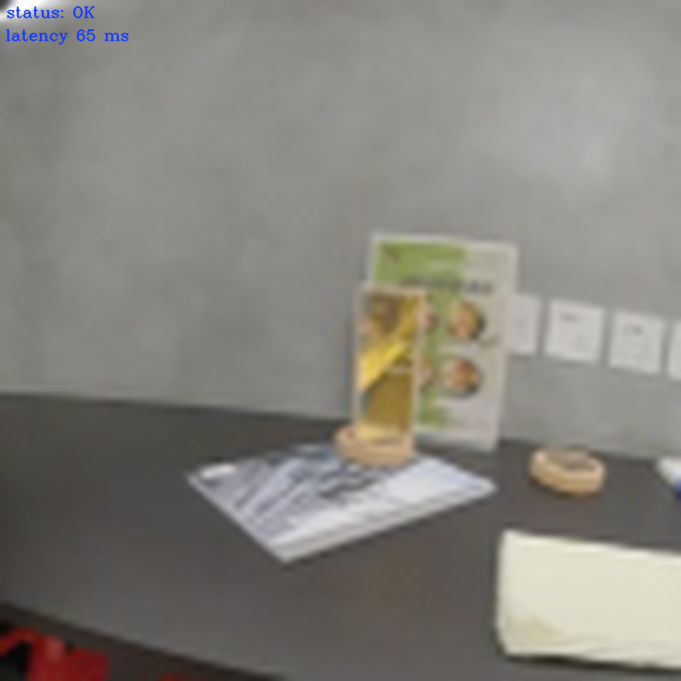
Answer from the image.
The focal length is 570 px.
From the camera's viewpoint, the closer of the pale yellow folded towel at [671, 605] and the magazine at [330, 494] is the pale yellow folded towel.
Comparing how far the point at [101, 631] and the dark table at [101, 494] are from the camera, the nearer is the point at [101, 631].
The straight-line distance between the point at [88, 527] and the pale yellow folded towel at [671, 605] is 58.4 cm.
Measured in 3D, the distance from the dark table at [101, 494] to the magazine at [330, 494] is 27.9 cm.
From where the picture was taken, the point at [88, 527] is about 54.7 cm away.
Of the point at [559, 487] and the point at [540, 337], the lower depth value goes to the point at [559, 487].
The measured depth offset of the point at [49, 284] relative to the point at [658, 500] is 37.5 cm.
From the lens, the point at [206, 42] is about 92.3 cm away.
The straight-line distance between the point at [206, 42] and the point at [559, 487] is 94.3 cm.
